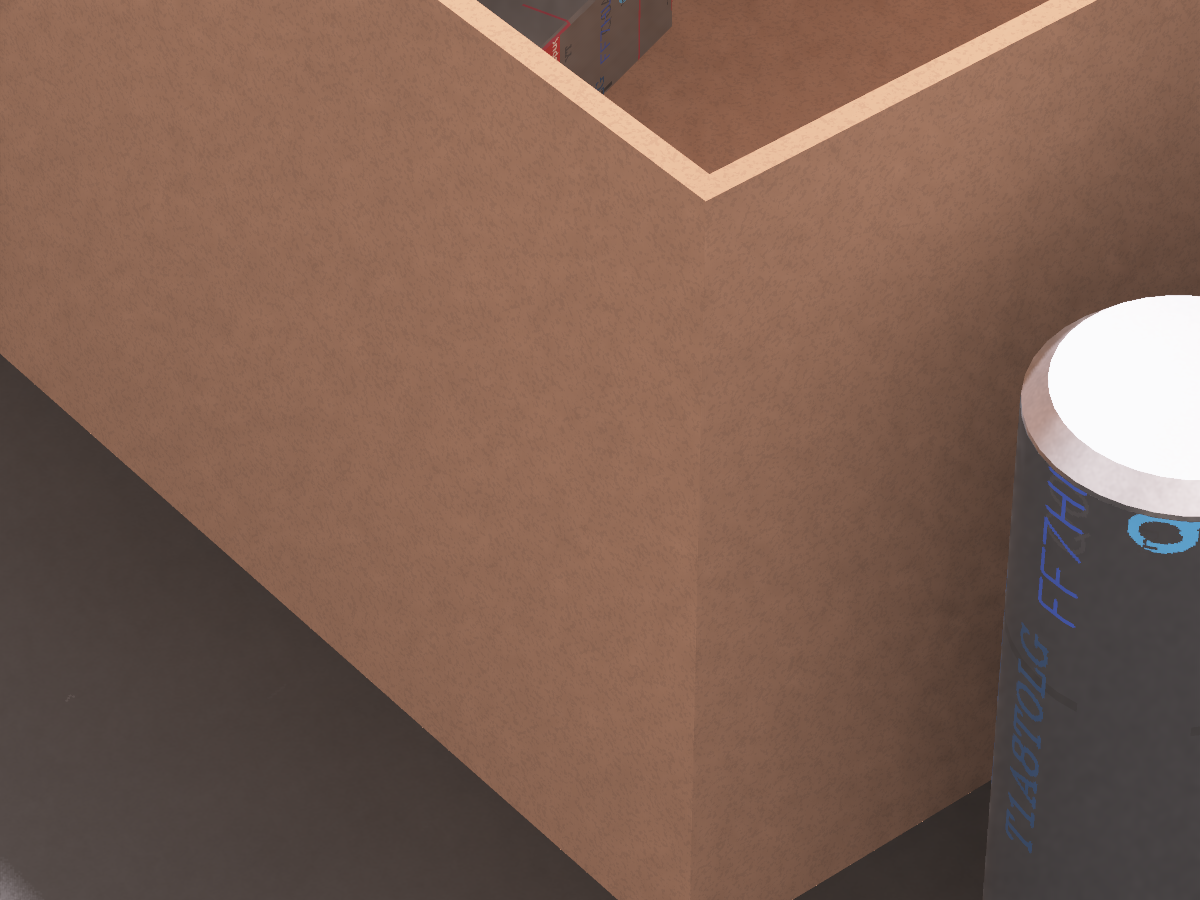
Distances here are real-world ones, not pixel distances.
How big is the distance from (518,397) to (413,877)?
0.335ft

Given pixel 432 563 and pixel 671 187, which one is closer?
pixel 671 187

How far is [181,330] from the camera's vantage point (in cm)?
97.1

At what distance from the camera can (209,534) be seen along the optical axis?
1.000 m

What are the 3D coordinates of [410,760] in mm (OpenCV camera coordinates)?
(-34, 56, 956)

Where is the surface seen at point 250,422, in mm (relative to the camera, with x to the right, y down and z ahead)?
(-64, -5, 965)

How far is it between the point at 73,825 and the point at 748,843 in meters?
0.125

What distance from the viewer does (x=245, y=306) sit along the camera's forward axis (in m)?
0.946

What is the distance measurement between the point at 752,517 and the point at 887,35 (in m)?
0.278

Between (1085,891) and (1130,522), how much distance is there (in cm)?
8.3

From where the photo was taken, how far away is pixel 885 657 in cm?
90.8

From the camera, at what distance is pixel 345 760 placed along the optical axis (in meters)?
0.956

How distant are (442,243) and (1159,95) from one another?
122 millimetres

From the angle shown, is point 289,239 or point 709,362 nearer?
point 709,362

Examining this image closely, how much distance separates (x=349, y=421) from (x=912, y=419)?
11.3cm

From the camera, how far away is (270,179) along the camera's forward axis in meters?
0.917

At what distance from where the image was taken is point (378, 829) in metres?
0.942

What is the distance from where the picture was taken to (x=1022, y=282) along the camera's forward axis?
87.4 cm

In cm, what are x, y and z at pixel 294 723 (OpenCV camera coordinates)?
(-5.6, 5.0, 96.3)

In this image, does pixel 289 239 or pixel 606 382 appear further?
pixel 289 239

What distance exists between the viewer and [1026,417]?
2.719 ft
